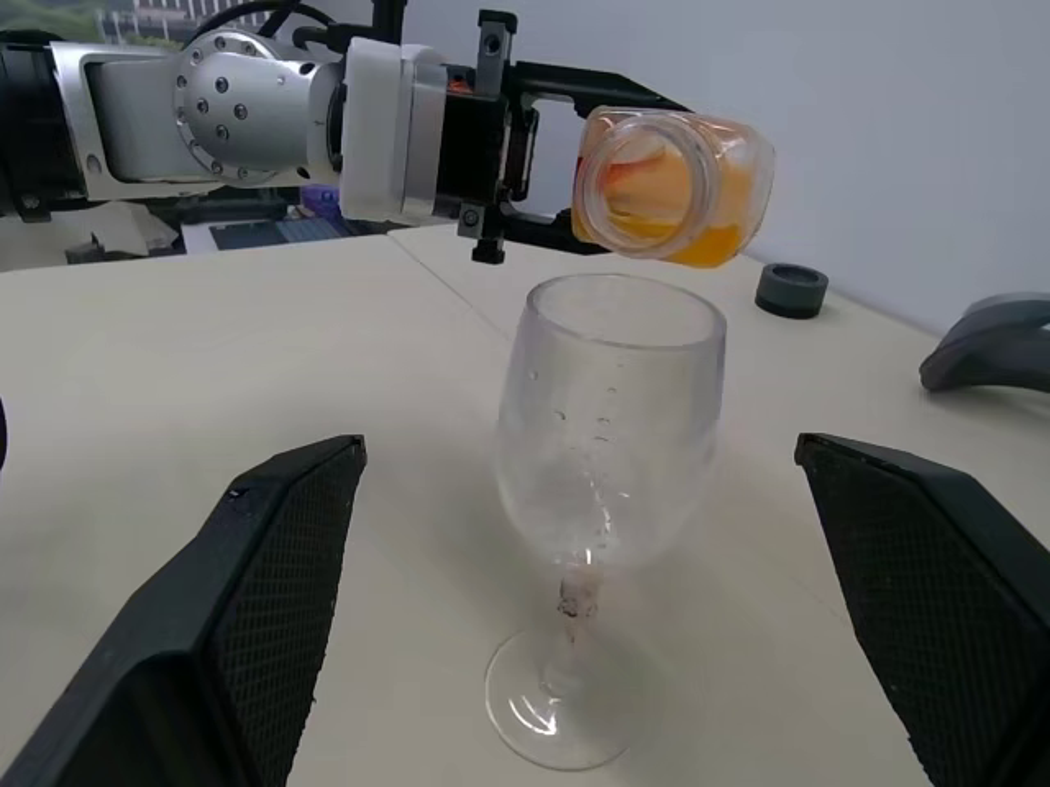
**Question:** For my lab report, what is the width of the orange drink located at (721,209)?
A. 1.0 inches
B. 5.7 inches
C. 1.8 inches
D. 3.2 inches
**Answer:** C

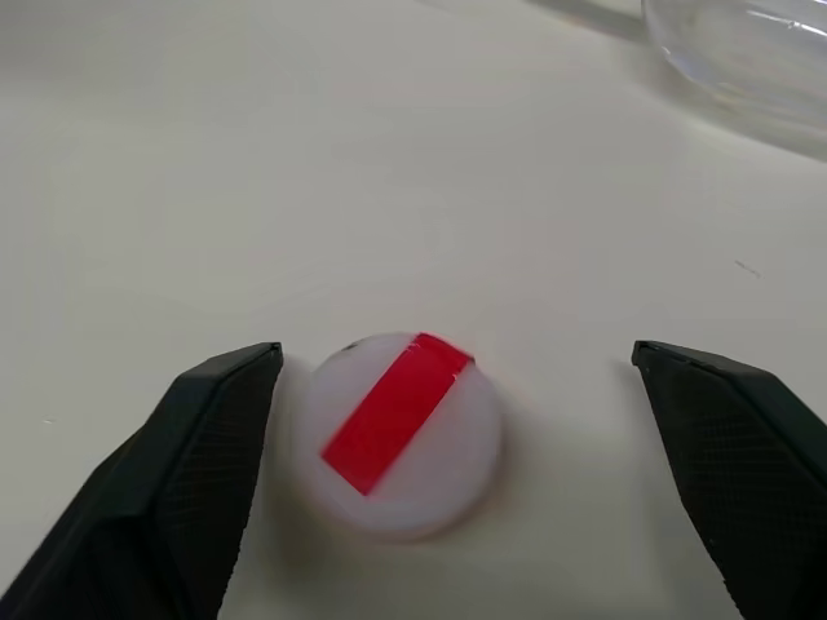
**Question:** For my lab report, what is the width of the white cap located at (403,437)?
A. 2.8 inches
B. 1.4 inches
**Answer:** B

